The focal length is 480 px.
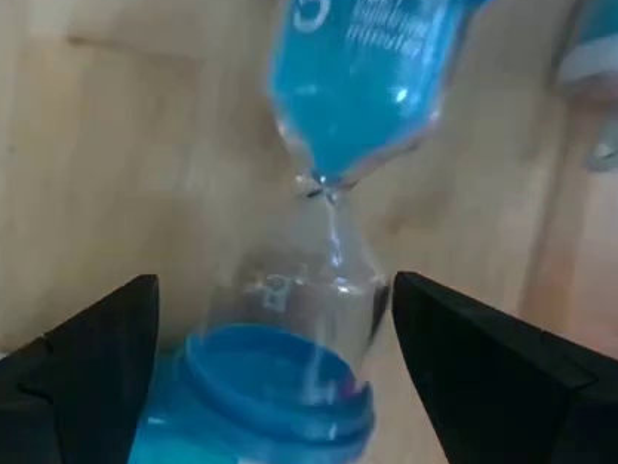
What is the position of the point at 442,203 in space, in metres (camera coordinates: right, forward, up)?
(0.032, 0.125, 0.007)

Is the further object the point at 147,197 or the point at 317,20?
the point at 147,197

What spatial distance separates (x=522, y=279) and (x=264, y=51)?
0.086m

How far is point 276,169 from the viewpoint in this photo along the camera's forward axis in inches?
4.70

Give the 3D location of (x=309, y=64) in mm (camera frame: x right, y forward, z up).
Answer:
(0, 88, 31)

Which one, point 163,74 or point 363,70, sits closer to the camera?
point 363,70

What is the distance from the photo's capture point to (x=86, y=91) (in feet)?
0.366

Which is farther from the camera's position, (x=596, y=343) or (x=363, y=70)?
(x=596, y=343)

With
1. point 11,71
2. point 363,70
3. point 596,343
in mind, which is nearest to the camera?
point 363,70

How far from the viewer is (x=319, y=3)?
8.5 centimetres

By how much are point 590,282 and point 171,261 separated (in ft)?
0.350

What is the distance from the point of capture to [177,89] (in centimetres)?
11.4

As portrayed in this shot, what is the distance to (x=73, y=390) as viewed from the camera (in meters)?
0.061

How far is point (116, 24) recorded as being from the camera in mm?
110

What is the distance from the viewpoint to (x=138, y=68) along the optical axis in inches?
4.41

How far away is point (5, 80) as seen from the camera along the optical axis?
109 mm

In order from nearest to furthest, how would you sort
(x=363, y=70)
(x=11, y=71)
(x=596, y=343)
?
1. (x=363, y=70)
2. (x=11, y=71)
3. (x=596, y=343)

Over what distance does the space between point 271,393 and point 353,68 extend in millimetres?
64

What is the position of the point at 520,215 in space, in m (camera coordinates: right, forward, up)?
(0.052, 0.128, 0.004)

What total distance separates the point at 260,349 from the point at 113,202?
52 millimetres

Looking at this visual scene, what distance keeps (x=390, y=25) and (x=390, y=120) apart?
0.016 metres

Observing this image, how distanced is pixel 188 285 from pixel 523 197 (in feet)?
0.283

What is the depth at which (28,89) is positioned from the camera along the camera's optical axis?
0.110 m
